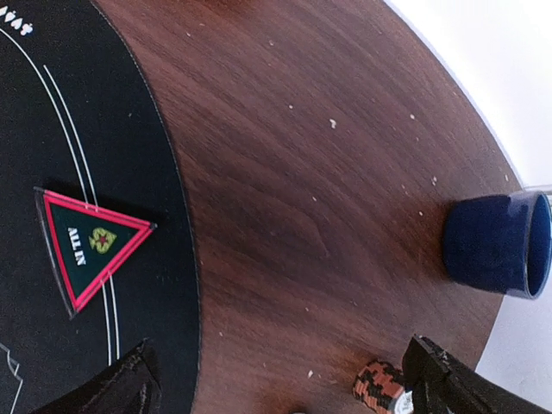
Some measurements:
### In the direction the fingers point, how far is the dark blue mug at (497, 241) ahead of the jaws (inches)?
3.4 in

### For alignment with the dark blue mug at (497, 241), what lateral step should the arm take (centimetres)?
right: 15.9 cm

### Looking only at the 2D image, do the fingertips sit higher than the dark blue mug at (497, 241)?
no

